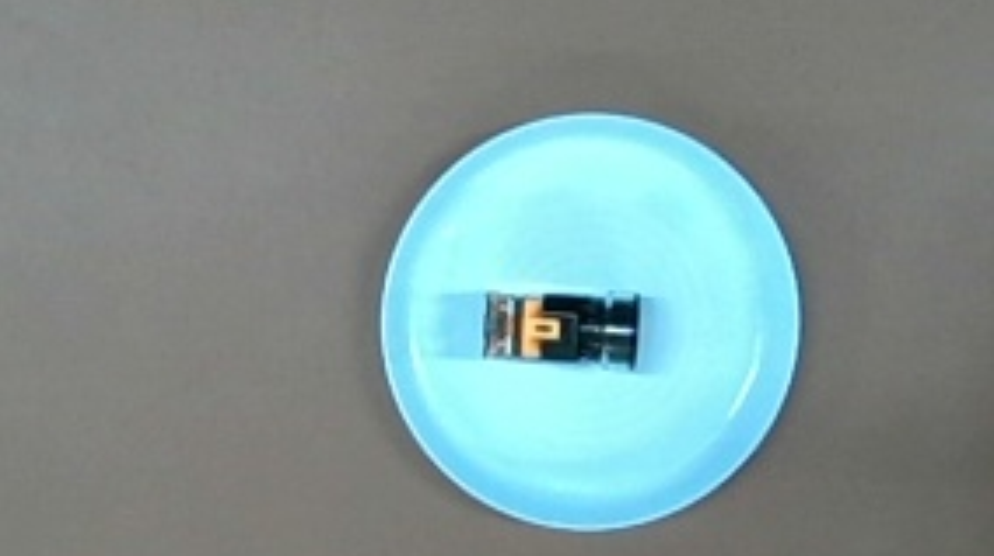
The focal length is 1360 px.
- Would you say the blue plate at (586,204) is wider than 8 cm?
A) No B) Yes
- B
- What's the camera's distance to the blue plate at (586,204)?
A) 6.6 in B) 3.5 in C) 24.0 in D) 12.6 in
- C
